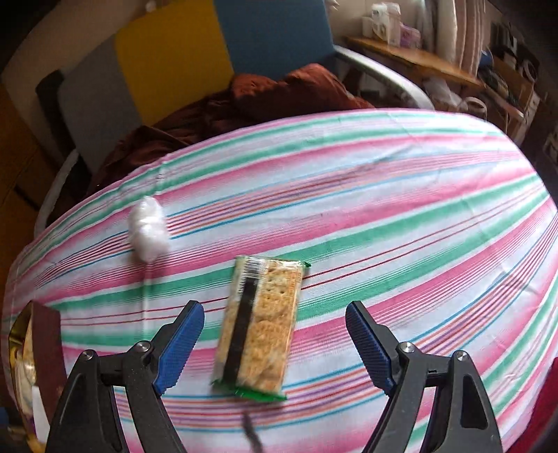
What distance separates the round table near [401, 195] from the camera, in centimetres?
18.4
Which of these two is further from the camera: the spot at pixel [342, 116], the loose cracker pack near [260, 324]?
spot at pixel [342, 116]
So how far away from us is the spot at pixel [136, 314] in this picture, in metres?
0.162
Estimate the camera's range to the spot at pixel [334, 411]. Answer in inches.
4.3
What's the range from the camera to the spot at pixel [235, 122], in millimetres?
446
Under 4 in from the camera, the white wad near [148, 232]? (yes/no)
No
